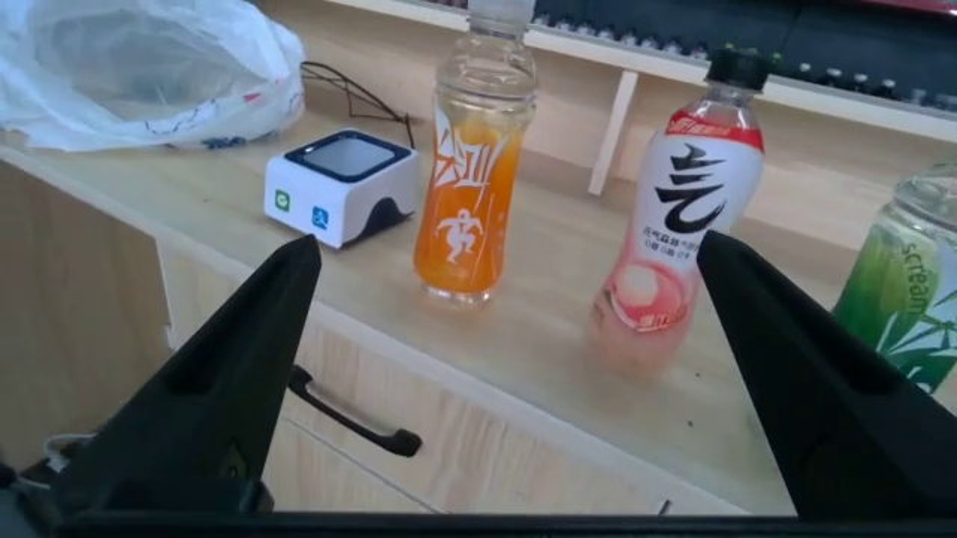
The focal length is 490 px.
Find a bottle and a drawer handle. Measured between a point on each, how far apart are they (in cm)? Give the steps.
Bottle: pixel (486, 79), depth ≈ 28.0 cm
Drawer handle: pixel (399, 443), depth ≈ 36.9 cm
Gap in the image plane ≈ 24.8 cm
Depth gap = 36.9 - 28.0 = 8.9 cm
Straight-line distance = √(gap in the image plane² + depth gap²) = √(24.8² + 8.9²) = 26.3 cm
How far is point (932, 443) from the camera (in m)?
0.07
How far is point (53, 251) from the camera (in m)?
1.06
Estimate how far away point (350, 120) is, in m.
0.77
